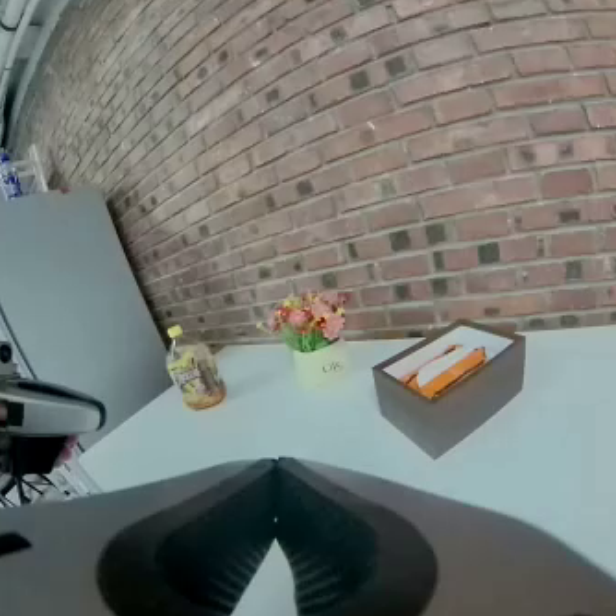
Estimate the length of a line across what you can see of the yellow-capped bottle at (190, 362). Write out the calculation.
Real size: about 20.5 cm
Endpoints: (172, 326), (212, 405)
Size in pixels = sqrt((212 - 172)^2 + (405 - 326)^2) = 89 px
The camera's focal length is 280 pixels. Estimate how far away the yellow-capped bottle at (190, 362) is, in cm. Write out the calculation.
Depth = focal length * real size / size in pixels = 280 * 20.5 / 89 = 64.5 cm
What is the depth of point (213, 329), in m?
1.023
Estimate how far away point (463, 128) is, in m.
0.412
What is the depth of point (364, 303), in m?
0.687
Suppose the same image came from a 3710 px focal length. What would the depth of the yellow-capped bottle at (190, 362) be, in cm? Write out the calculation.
Depth = focal length * real size / size in pixels = 3710 * 20.5 / 89 = 854.6 cm
